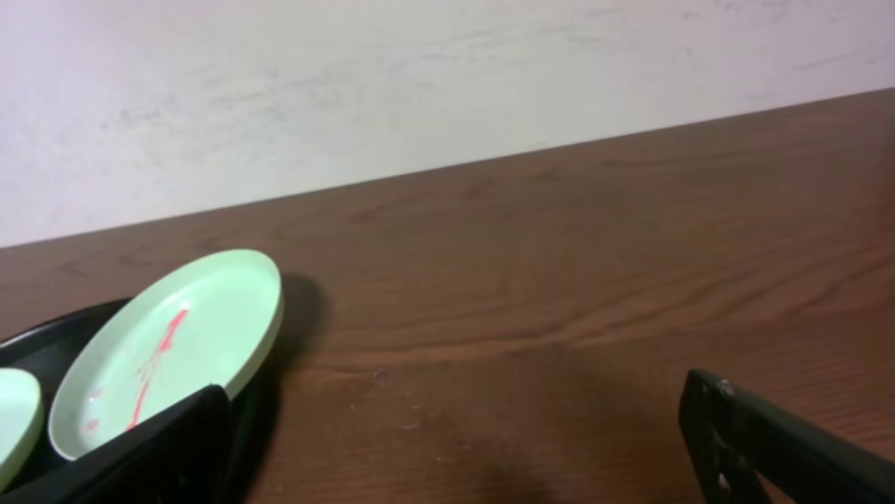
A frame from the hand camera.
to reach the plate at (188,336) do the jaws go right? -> no
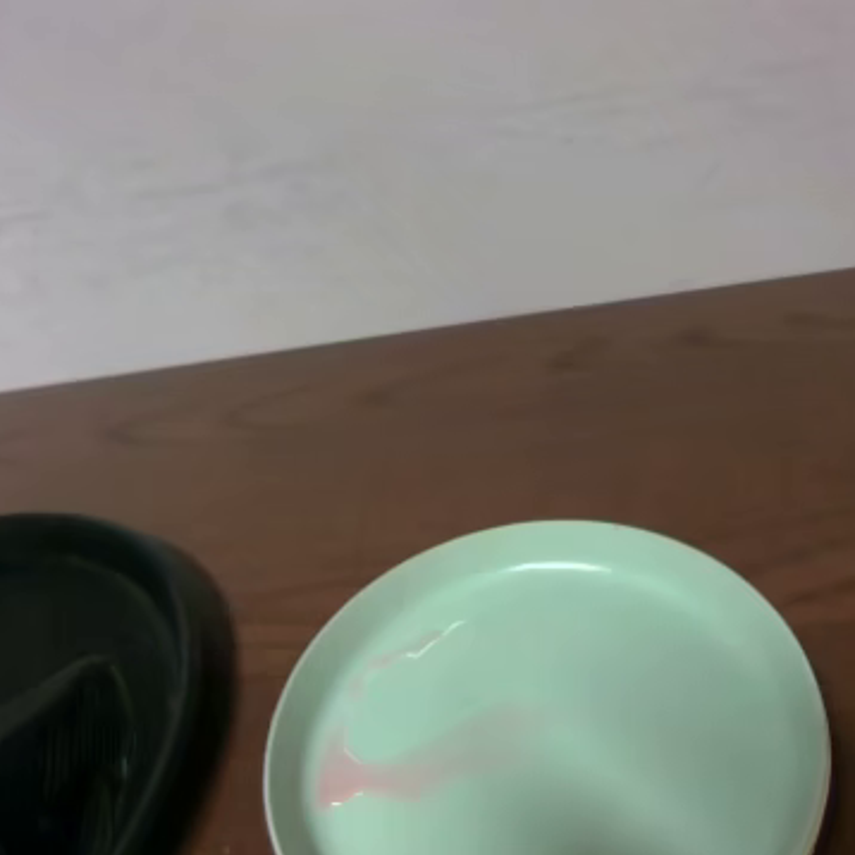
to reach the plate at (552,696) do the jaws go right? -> yes
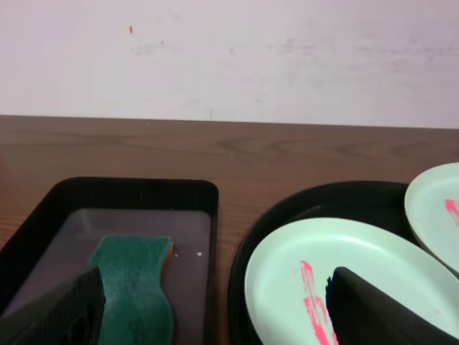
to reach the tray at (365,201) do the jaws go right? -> yes
